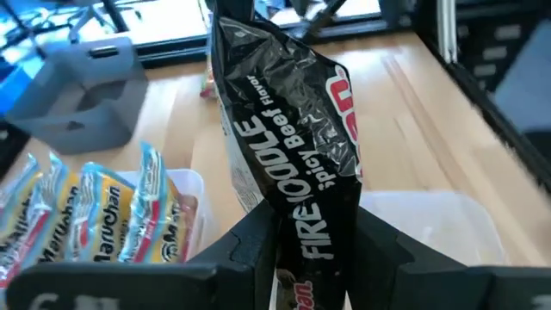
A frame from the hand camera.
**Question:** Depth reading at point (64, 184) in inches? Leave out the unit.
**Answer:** 10.0

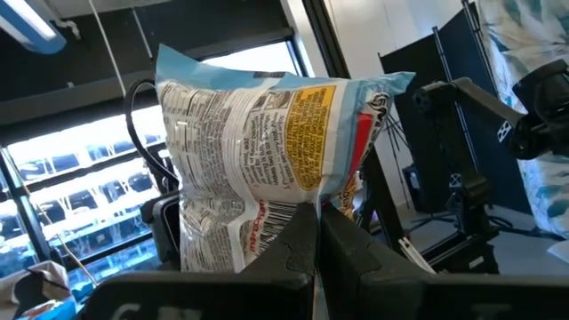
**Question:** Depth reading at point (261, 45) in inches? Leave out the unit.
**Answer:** 126.2

